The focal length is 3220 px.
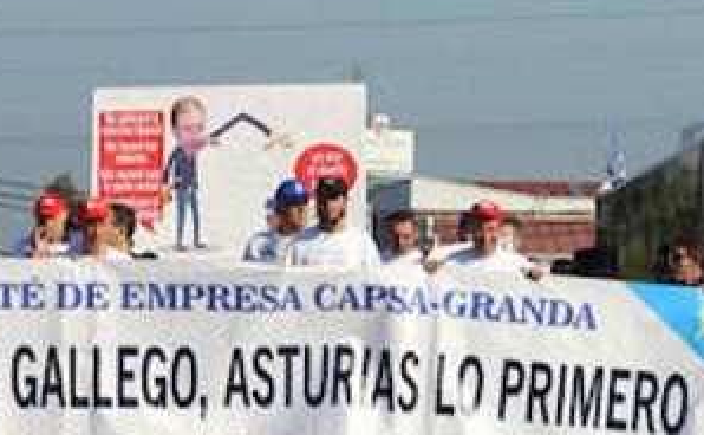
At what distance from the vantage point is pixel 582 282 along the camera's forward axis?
18.2 metres

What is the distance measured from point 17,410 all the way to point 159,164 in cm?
1149

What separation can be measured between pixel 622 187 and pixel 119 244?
15378 mm

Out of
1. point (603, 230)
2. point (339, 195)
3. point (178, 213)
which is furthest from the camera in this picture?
point (603, 230)

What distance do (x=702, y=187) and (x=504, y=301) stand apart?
376 inches

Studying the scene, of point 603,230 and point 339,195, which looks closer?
point 339,195

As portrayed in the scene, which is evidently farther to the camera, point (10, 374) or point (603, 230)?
point (603, 230)

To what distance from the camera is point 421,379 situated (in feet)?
58.6

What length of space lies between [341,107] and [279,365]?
435 inches

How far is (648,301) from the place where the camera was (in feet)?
59.8

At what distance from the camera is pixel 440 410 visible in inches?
703

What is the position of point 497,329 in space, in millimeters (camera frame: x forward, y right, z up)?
(18018, 810, -626)

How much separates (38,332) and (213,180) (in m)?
11.2

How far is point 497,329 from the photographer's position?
18.0 metres

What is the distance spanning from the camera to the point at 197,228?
2909cm

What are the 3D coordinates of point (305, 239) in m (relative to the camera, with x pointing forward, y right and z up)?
(17.88, -0.26, -0.12)

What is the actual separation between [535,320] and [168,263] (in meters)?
2.08

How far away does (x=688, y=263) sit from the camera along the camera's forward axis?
60.9ft

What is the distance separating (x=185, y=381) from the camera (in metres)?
17.9

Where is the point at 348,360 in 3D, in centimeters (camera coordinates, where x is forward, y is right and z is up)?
(1782, -2, -79)

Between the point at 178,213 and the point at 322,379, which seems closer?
the point at 322,379

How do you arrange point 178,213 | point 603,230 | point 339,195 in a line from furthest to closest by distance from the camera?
point 603,230, point 178,213, point 339,195

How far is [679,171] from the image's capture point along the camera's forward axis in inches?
1139
